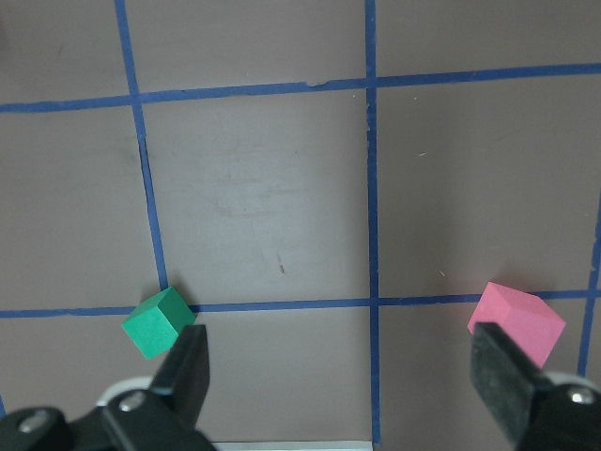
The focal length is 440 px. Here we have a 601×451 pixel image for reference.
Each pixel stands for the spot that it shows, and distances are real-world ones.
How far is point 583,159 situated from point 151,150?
445 mm

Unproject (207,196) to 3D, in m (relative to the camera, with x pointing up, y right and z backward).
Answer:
(0.030, -0.109, -0.473)

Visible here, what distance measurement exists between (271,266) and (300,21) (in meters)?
0.254

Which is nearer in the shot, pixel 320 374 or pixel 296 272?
pixel 296 272

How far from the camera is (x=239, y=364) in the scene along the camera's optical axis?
528mm

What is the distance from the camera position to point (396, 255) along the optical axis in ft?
1.580

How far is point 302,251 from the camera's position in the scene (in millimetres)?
485

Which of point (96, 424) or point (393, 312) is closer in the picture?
point (96, 424)

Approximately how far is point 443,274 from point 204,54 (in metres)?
0.341

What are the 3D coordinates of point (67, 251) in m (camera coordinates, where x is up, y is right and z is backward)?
(-0.031, -0.273, -0.497)

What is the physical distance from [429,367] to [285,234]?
234 millimetres

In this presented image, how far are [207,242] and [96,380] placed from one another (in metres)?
0.235

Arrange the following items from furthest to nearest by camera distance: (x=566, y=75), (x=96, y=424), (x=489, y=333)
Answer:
(x=566, y=75)
(x=489, y=333)
(x=96, y=424)

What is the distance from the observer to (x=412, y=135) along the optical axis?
1.462 feet

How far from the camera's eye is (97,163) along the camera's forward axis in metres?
0.468

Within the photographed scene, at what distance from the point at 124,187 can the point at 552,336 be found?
0.467m

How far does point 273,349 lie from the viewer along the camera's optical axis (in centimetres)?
52.0

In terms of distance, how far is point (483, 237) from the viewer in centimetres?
47.2

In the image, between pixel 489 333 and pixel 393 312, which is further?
pixel 393 312

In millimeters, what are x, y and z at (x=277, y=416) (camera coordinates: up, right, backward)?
(-240, -38, -547)

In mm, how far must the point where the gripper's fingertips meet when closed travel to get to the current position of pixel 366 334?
366

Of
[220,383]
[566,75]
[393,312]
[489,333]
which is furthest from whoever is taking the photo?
[220,383]

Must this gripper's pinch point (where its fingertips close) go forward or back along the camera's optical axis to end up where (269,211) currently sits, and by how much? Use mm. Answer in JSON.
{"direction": "forward", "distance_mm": 315}

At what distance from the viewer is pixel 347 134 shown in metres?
0.448

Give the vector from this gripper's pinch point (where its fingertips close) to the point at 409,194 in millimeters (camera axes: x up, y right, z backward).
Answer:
(70, 96, -304)

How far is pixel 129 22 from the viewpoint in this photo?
16.83 inches

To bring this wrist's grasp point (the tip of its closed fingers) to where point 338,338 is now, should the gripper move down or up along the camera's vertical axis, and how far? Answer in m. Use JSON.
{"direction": "down", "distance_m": 0.095}
